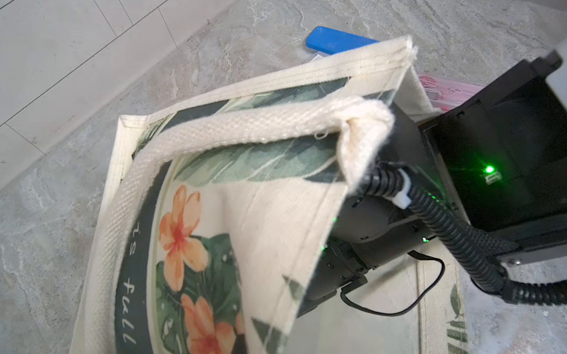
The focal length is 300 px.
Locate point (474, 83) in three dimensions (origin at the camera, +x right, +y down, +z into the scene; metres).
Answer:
(0.277, -0.129, 0.462)

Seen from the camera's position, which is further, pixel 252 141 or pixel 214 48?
pixel 214 48

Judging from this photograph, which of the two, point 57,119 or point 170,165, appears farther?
point 57,119

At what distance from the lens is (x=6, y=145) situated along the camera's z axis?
0.470m

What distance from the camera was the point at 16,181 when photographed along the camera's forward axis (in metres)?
0.480

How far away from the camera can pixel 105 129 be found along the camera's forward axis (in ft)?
1.678

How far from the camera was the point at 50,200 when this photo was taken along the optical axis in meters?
0.454

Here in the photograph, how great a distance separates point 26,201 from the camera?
459mm

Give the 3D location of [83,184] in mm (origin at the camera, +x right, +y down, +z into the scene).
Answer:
(-327, 11, 461)

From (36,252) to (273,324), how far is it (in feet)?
1.649

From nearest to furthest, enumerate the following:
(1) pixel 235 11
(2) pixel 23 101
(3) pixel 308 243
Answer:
(3) pixel 308 243
(2) pixel 23 101
(1) pixel 235 11

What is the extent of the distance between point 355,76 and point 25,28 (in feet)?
1.774

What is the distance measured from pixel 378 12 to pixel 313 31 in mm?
128

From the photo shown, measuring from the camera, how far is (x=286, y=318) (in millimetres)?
75

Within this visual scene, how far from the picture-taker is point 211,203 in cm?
11.3

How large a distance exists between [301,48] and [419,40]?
0.650ft

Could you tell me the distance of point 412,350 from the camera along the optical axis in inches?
12.46

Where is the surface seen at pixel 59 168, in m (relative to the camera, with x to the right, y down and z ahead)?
(-0.384, -0.015, 0.480)

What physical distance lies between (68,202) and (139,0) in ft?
1.162

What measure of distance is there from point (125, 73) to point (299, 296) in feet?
2.026

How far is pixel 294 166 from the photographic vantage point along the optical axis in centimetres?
9.5

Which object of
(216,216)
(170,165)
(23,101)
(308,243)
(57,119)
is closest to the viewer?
(308,243)

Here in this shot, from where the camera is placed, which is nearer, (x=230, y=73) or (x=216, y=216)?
(x=216, y=216)
